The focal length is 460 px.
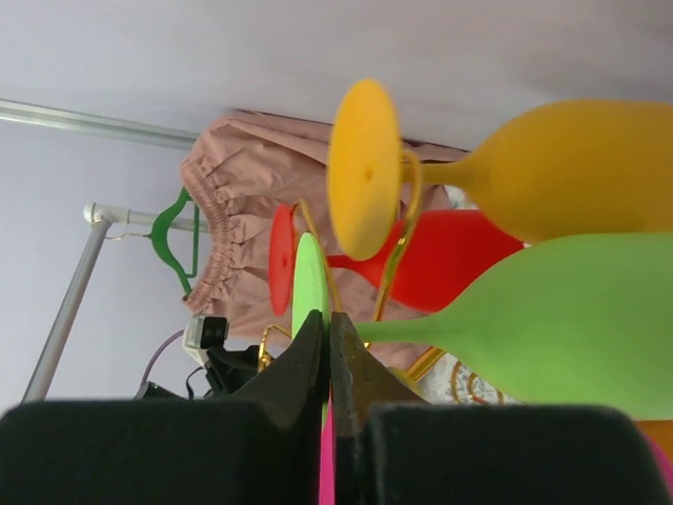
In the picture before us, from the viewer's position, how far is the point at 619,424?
0.032 m

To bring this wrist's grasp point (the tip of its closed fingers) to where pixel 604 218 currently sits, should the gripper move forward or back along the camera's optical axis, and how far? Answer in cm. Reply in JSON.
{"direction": "forward", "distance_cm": 3.9}

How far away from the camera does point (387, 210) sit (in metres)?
0.180

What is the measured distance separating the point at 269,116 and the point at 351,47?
252mm

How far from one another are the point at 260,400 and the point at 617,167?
0.583 ft

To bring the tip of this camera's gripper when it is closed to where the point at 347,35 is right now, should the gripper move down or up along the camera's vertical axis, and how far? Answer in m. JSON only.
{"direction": "up", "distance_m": 0.190}

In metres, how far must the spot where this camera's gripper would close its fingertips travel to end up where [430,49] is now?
0.293

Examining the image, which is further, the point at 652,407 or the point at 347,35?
the point at 347,35

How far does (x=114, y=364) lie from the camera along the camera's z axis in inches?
32.41

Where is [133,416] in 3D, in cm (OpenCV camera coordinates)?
(-1.5, 1.2, 3.2)

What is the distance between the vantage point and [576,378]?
12.5 centimetres

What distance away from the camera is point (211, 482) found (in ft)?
0.096

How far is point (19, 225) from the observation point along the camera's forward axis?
0.779m

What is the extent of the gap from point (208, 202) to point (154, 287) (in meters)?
0.279

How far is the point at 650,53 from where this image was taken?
0.327 m

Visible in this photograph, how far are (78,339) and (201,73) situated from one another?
57.3cm

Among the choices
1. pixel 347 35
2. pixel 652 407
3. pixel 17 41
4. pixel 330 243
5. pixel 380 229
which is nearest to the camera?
pixel 652 407

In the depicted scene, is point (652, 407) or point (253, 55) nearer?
point (652, 407)

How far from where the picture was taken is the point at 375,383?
0.084 m

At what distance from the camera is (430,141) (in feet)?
2.186

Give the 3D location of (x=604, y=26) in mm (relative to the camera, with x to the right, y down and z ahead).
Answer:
(176, -149, 300)

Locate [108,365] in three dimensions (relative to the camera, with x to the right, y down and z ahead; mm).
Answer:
(-417, 207, 821)

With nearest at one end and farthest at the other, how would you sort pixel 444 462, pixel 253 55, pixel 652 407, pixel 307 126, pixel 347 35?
1. pixel 444 462
2. pixel 652 407
3. pixel 347 35
4. pixel 253 55
5. pixel 307 126

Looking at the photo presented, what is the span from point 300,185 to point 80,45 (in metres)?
0.327

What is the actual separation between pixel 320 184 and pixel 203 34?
339 mm

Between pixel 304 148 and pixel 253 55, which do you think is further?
pixel 304 148

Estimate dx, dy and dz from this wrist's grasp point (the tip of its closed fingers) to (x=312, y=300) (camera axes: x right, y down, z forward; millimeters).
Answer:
(-6, -4, 3)
